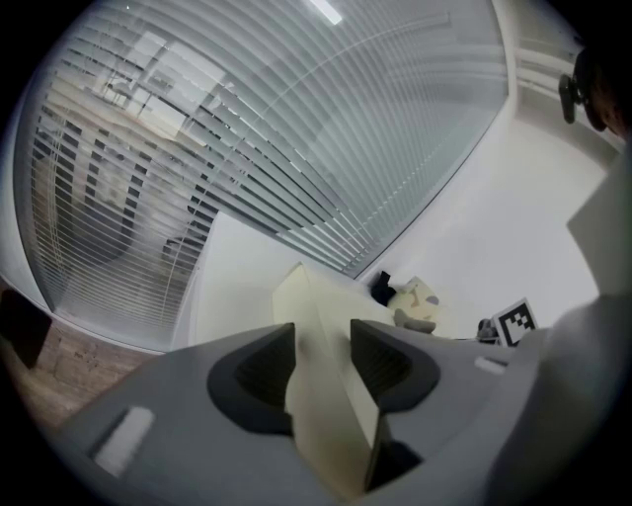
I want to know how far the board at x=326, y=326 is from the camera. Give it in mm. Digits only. 100
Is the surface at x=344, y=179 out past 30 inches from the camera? no
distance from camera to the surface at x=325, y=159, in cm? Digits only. 27.3
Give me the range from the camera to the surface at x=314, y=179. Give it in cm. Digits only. 29.3
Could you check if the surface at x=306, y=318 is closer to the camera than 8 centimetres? no
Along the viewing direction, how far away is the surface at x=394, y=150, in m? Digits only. 0.312
